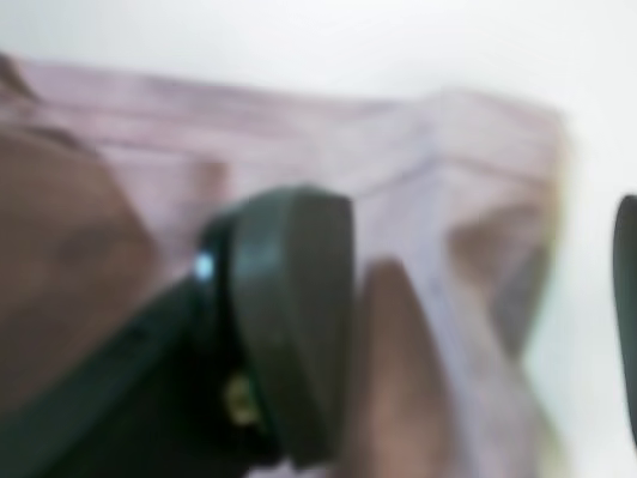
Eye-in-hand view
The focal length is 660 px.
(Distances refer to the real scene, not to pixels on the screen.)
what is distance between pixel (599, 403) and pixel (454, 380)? 30 mm
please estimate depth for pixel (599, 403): 120 mm
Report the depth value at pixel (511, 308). 125 mm
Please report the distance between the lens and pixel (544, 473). 122 mm
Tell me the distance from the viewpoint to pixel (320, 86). 138 mm
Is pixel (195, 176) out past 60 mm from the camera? yes
